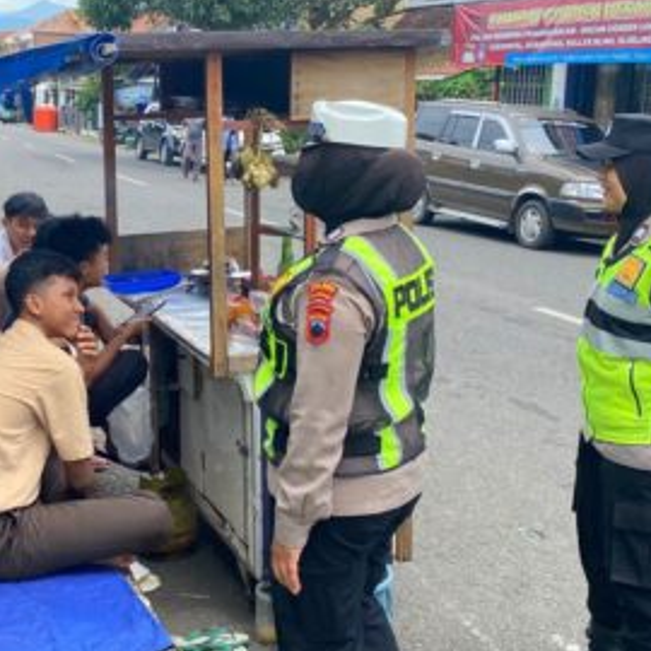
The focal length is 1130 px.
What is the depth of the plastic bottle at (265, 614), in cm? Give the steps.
Opposite edges: (262, 582), (265, 644)
Physical span ≈ 22.0 cm
Span in the image = √((265 − 262)² + (644 − 582)²) = 62 px
Distance = focal length × physical span ÷ span in the image = 1130 × 22.0 ÷ 62 = 401.0 cm
